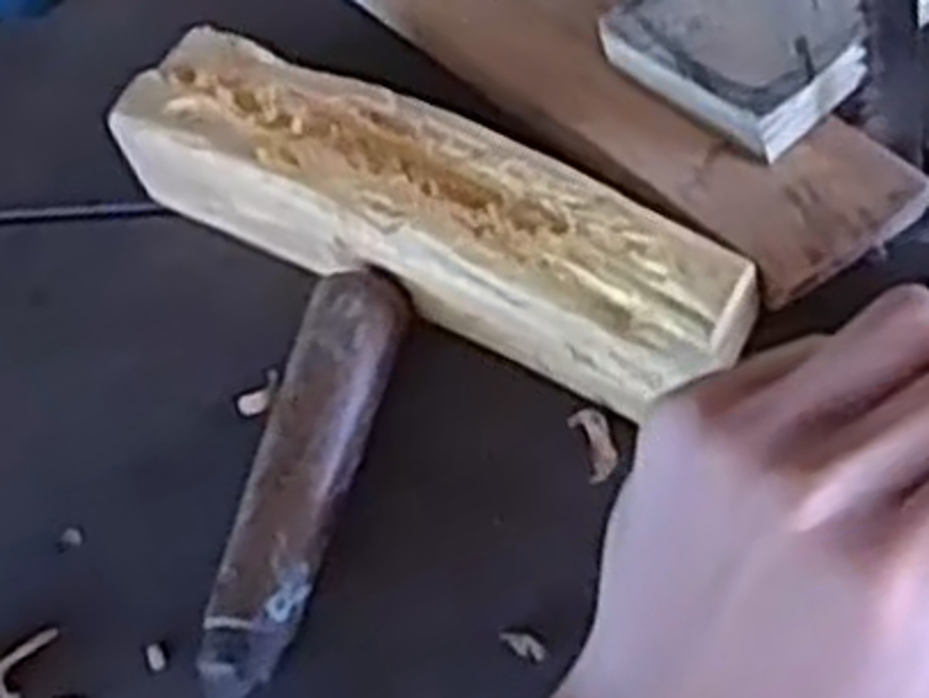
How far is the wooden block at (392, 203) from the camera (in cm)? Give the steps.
Edge pixels: (131, 79), (739, 356)
Physical span ≈ 20.9 cm
Span in the image = √((739 - 131)² + (356 - 79)²) = 668 px
Focal length ≈ 1550 px
Depth = focal length × physical span / span in the image = 1550 × 20.9 / 668 = 48.5 cm
